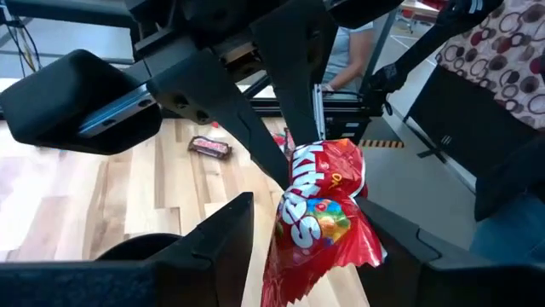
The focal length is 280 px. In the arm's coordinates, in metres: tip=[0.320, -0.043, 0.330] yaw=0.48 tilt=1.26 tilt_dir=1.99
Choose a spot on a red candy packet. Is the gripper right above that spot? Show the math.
Red candy packet: at (324, 238)
Spot straight below the gripper: (300, 204)
Gap right in the image ≈ 0.004 m
Gap up in the image ≈ -0.023 m
Image right, in the arm's axes = (cos(yaw), sin(yaw)) = (cos(0.48), sin(0.48)) = (0.887, 0.462)
Image up, in the arm's axes = (-sin(yaw), cos(yaw)) = (-0.462, 0.887)
Move = gap right · image right + gap up · image up = 0.004 · (0.887, 0.462) + (-0.023) · (-0.462, 0.887) = (0.014, -0.019) m
Goal = tip + move = (0.320, -0.043) + (0.014, -0.019) = (0.334, -0.062) m
Distance to move = √(0.014² + (-0.019)²) = 0.024 m
Lined up (within 0.02 m)? 0.024 ≥ 0.02, so no
